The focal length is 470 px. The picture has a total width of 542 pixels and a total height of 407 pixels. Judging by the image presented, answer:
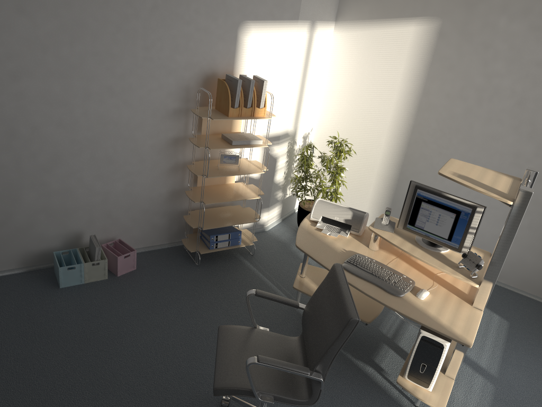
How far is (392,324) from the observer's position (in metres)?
3.92

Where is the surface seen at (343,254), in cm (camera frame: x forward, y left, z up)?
(338, -52, -36)

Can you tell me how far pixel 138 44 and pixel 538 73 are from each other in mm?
3342

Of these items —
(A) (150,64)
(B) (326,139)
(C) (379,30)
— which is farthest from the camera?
(B) (326,139)

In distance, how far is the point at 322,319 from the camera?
8.16ft

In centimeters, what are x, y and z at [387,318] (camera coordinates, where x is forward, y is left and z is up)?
(398, -99, -97)

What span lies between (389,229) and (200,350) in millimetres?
1619

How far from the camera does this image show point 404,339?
3762mm

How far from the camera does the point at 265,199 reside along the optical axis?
491cm

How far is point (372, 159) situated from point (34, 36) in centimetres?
335

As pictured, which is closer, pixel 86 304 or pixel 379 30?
pixel 86 304

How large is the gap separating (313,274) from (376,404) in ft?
3.72

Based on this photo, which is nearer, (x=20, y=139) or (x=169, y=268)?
(x=20, y=139)

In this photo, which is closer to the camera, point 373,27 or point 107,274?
point 107,274

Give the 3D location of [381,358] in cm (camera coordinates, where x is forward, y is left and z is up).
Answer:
(352, -83, -116)

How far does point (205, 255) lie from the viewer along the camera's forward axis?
4.45 m

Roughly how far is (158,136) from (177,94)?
39 cm

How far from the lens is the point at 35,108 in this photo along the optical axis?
133 inches

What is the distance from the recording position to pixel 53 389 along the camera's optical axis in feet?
9.40

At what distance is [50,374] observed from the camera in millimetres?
2962

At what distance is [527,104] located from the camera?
415 centimetres

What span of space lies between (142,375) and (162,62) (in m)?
2.33

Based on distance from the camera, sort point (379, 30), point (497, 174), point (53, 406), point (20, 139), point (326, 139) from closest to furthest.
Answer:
point (53, 406)
point (497, 174)
point (20, 139)
point (379, 30)
point (326, 139)
